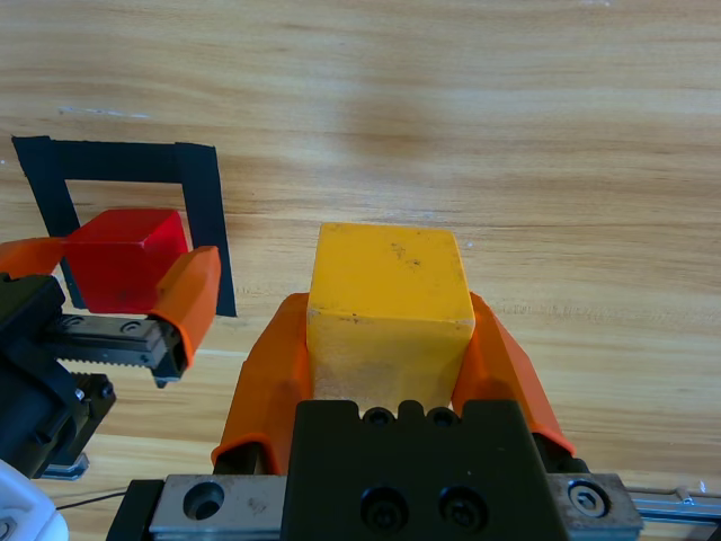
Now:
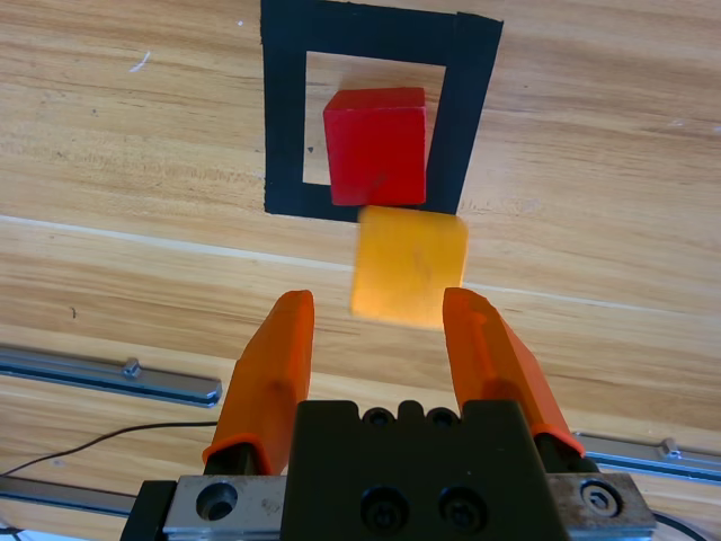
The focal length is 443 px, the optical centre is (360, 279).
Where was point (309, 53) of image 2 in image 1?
[67, 181]
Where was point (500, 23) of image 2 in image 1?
[212, 147]
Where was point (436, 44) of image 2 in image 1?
[167, 167]
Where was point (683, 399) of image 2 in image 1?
hidden
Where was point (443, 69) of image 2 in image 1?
[180, 185]
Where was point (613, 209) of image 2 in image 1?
hidden
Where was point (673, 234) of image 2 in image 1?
hidden
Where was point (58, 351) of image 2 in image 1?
out of view
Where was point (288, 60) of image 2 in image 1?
[52, 187]
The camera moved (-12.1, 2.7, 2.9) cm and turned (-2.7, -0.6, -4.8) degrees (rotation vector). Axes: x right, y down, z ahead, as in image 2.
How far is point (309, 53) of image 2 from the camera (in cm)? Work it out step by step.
Same point in image 1: (67, 181)
Lens distortion: small
With the camera's turn undone = (67, 181) rotated by (2.7, 0.6, 4.8) degrees = (80, 135)
Disparity in x = 80 - 309 = -229 px
Pixels from centre = 80 - 360 = -280 px
Depth = (focal length * move right - pixels from centre * move ahead) / disparity = (443 * (-12.1) - (-280) * 2.9) / (-229) = (-5360.3 - (-812)) / (-229) = -4548.3 / (-229) = 19.9 cm
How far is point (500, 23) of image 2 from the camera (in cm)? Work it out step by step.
Same point in image 1: (212, 147)
Lens distortion: small
With the camera's turn undone = (212, 147) rotated by (2.7, 0.6, 4.8) degrees = (227, 112)
Disparity in x = 227 - 500 = -273 px
Pixels from centre = 227 - 360 = -133 px
Depth = (focal length * move right - pixels from centre * move ahead) / disparity = (443 * (-12.1) - (-133) * 2.9) / (-273) = (-5360.3 - (-385.7)) / (-273) = -4974.6 / (-273) = 18.2 cm
